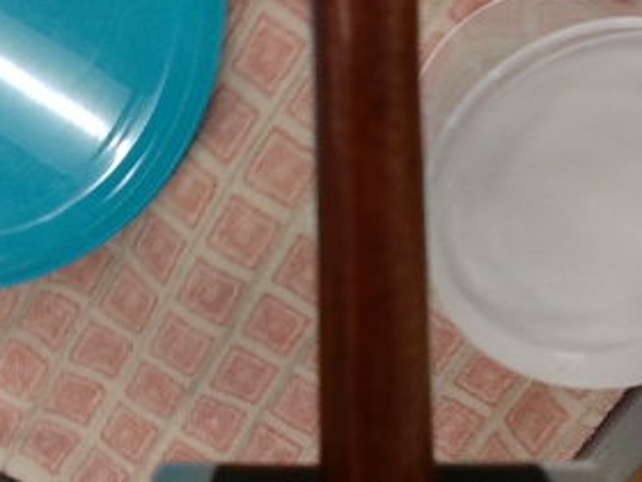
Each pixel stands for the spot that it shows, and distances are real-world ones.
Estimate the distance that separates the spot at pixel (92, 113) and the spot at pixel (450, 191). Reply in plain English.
Around 4.6 inches.
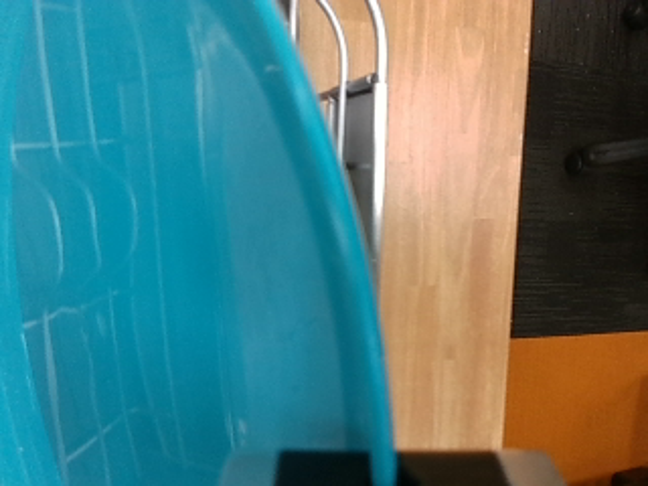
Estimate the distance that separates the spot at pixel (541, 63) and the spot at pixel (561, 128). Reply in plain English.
Around 5.7 inches.
